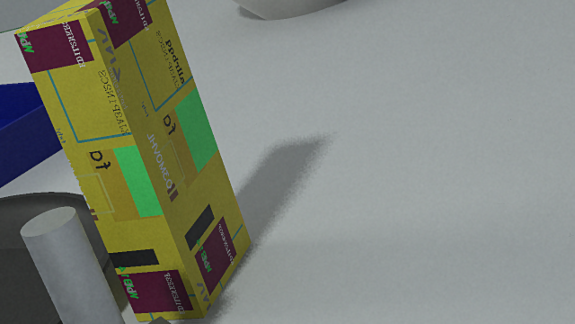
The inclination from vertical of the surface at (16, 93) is 0°.
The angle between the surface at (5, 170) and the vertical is 0°.
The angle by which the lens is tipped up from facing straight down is 68°.
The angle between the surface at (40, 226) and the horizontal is 0°.
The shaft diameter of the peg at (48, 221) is 1.6 cm.
